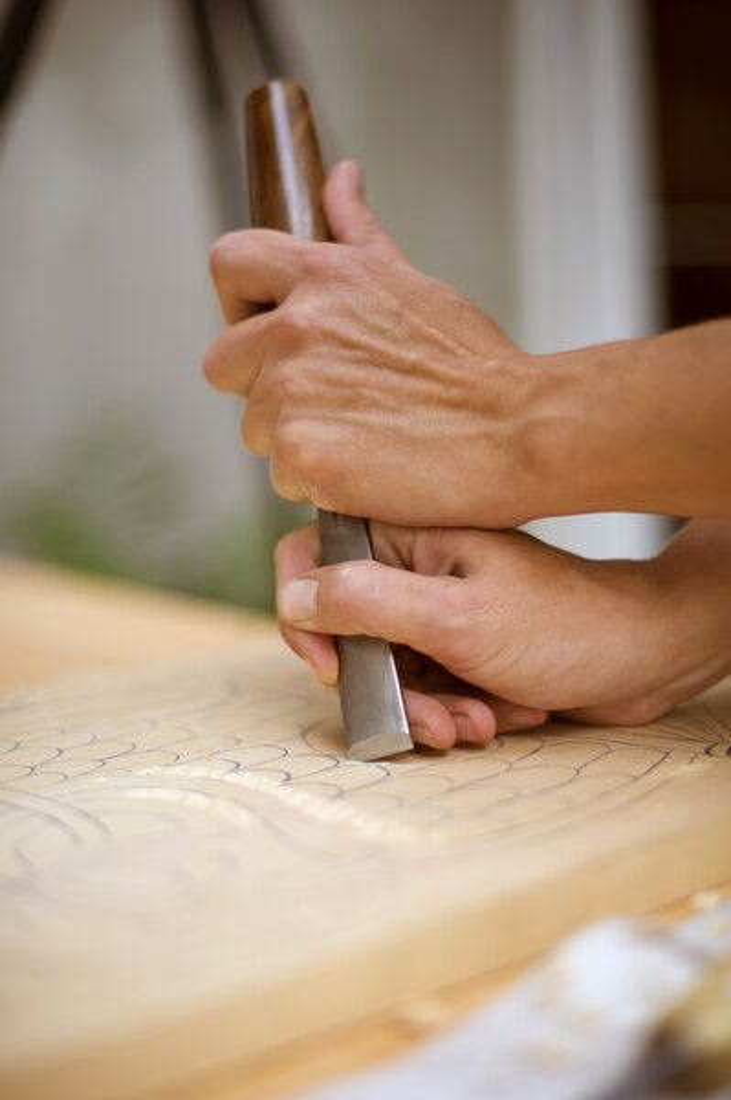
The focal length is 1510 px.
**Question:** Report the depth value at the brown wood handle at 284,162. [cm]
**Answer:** approx. 56.1 cm

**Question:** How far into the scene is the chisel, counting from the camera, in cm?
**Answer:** approx. 52.2 cm

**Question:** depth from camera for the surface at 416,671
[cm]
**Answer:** approx. 53.9 cm

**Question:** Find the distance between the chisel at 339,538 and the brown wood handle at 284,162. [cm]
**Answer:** approx. 14.7 cm

